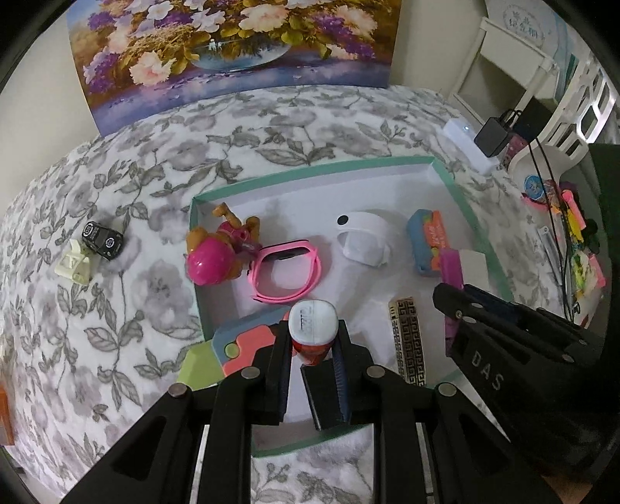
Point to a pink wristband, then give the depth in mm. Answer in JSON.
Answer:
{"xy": [287, 273], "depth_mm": 211}

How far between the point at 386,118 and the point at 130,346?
0.465 m

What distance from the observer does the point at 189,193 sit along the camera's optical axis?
9.42 inches

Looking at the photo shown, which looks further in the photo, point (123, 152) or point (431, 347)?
point (123, 152)

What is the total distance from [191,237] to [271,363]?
11.1 centimetres

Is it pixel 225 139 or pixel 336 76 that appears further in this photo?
pixel 336 76

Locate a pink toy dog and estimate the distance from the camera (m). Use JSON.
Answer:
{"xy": [217, 256], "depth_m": 0.154}

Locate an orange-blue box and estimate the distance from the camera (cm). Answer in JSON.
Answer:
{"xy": [428, 242], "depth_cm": 21.2}

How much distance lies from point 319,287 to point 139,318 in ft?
0.590

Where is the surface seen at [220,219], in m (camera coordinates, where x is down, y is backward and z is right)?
(-0.047, -0.226, -0.090)

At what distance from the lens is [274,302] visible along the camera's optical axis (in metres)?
0.192

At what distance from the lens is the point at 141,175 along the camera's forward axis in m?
0.248

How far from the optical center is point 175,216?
0.228 m

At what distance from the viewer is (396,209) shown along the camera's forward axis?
0.811 ft

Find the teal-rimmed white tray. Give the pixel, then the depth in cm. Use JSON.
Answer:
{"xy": [310, 171], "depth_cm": 22.9}

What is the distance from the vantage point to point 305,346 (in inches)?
3.79

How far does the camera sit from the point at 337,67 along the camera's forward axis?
32.3 centimetres

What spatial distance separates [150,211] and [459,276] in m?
0.315

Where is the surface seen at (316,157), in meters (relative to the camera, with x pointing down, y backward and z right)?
(-0.133, -0.270, 0.009)

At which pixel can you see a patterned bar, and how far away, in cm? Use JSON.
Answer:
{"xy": [407, 341], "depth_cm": 18.0}

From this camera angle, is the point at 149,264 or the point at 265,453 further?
the point at 149,264

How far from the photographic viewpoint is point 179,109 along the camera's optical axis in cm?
30.9

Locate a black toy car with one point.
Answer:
[102,240]
